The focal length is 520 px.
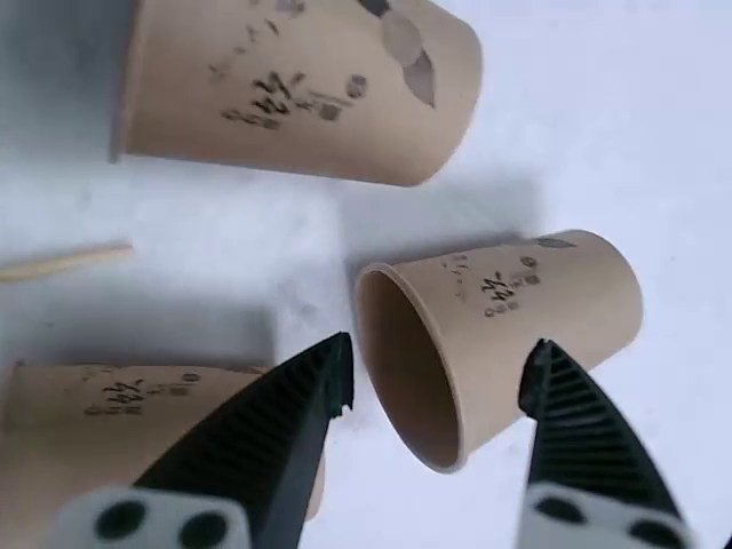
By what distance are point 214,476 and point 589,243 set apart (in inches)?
7.89

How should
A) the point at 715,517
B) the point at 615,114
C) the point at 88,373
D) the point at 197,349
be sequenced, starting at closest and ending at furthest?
the point at 88,373 → the point at 197,349 → the point at 615,114 → the point at 715,517

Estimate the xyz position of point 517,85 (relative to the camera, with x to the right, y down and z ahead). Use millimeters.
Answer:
(72, -83, 239)

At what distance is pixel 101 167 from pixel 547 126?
0.20 metres

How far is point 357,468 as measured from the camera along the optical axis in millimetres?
271

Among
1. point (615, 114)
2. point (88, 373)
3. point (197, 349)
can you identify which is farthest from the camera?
point (615, 114)

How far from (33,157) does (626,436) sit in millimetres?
183

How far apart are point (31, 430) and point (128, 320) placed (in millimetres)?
60

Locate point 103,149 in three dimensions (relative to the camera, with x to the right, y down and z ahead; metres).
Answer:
(-0.087, -0.040, 0.177)

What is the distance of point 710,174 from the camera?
31.3cm

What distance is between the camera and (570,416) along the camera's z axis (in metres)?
0.10

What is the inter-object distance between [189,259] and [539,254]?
0.14 metres

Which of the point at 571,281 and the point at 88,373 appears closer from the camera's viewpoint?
the point at 88,373

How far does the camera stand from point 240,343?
0.22 metres

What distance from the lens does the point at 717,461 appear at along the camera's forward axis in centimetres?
40.4

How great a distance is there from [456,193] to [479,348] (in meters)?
0.09

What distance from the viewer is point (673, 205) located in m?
0.31

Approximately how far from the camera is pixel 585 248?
23.0cm

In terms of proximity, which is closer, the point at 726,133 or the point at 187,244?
the point at 187,244

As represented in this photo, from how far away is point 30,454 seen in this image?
0.14m

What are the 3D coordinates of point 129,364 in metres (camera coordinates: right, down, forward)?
(-0.088, 0.037, 0.199)

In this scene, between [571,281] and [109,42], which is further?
[571,281]

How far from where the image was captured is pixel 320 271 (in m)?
0.22
